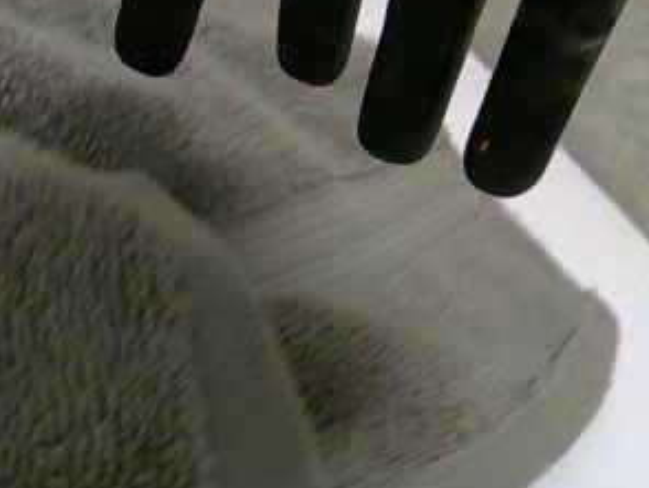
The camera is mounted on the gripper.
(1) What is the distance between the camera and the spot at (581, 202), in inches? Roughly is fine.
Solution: 19 inches
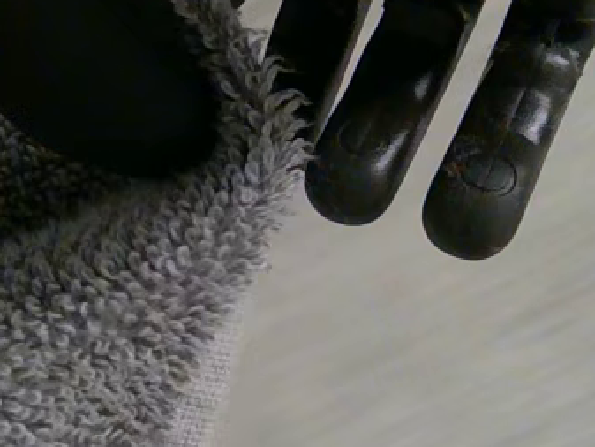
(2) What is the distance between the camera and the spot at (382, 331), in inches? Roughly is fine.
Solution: 20 inches
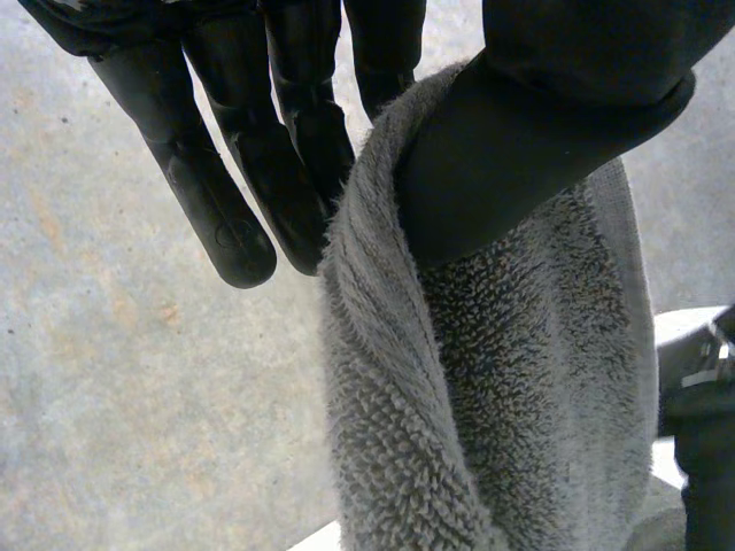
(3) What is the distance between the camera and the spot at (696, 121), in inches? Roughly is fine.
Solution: 43 inches
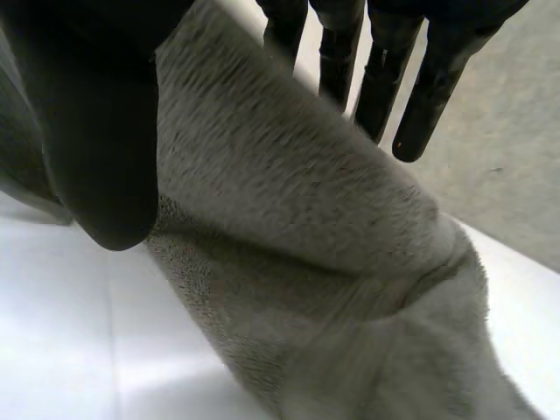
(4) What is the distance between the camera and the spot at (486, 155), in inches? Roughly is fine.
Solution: 22 inches
